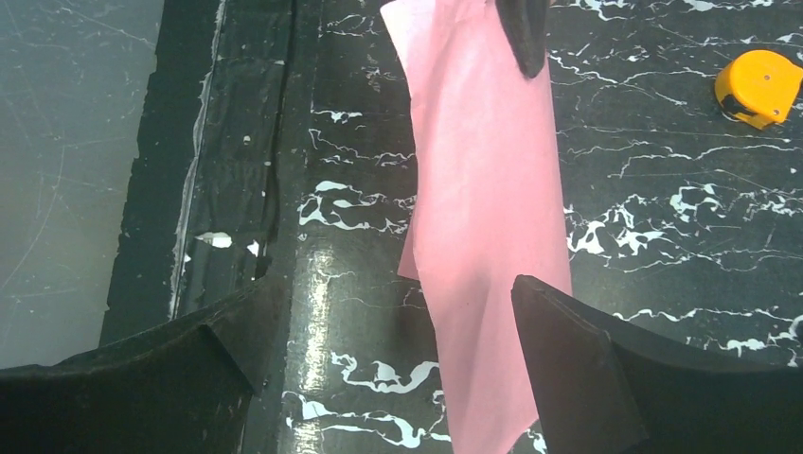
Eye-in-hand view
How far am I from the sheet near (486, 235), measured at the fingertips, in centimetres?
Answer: 4.2cm
